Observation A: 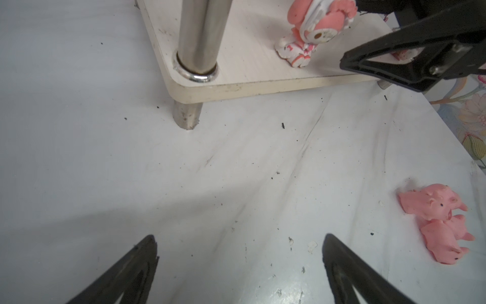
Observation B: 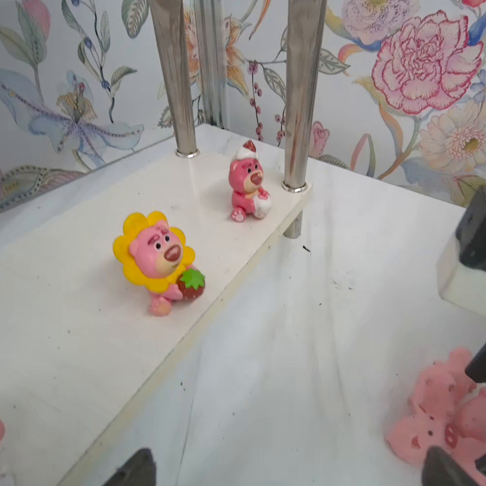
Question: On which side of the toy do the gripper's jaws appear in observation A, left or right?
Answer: Left

